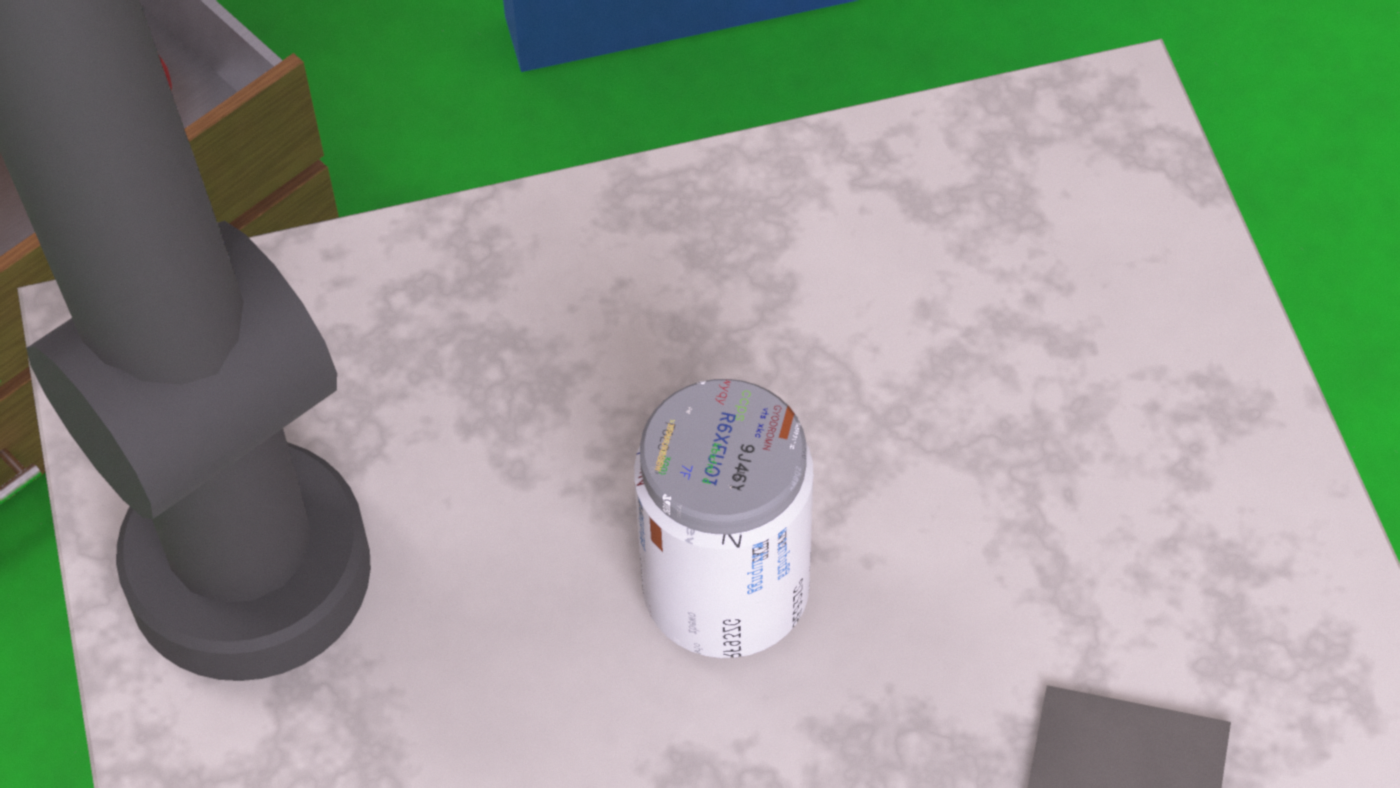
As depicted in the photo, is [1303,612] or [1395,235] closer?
[1303,612]

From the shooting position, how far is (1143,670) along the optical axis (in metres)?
1.24

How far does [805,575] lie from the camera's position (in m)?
1.23

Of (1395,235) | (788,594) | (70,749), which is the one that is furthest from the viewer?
(1395,235)

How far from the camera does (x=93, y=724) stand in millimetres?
1238

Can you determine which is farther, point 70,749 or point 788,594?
point 70,749

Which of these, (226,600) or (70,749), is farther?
(70,749)

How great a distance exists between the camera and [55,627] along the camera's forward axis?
207.6 cm

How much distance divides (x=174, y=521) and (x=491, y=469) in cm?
18.2

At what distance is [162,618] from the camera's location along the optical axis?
4.025 ft

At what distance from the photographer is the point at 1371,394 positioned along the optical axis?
2166 millimetres

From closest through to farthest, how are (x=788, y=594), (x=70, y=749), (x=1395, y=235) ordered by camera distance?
(x=788, y=594) < (x=70, y=749) < (x=1395, y=235)

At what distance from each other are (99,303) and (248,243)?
0.276 feet

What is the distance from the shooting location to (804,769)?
122.0 centimetres

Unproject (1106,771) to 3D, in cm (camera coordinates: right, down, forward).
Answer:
(17.9, 16.6, 121.2)

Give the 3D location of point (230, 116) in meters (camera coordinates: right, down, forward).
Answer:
(-0.344, -0.204, 2.021)

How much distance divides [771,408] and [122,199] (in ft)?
1.00

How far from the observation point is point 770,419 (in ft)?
3.84

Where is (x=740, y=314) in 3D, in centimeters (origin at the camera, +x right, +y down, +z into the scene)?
(2.0, -3.9, 135.1)

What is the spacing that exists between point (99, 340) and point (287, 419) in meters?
0.10

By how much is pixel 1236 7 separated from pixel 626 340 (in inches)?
46.85

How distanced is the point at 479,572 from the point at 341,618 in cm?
7.0

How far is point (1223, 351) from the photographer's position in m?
1.33
